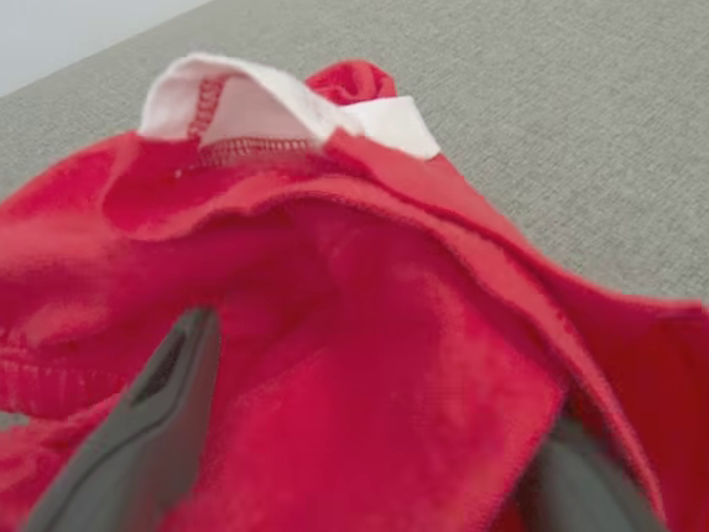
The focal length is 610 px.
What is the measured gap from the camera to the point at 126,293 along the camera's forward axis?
11.6 centimetres

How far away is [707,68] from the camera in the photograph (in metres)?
0.264

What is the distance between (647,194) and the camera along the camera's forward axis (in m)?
0.224

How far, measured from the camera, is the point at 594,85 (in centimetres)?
26.3

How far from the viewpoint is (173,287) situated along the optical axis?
0.384ft

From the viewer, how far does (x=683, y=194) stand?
223mm

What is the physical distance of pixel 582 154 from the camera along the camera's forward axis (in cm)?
23.9

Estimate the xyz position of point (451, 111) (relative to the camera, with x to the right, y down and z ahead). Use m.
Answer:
(0.039, -0.063, 0.260)

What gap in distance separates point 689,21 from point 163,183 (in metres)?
0.265

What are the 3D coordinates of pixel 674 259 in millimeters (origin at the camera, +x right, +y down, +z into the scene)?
(103, -2, 206)

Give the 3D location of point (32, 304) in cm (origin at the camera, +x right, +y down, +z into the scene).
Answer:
(-6.6, 0.8, 12.1)

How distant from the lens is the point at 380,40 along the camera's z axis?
29.5 centimetres

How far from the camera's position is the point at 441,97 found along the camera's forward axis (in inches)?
10.46
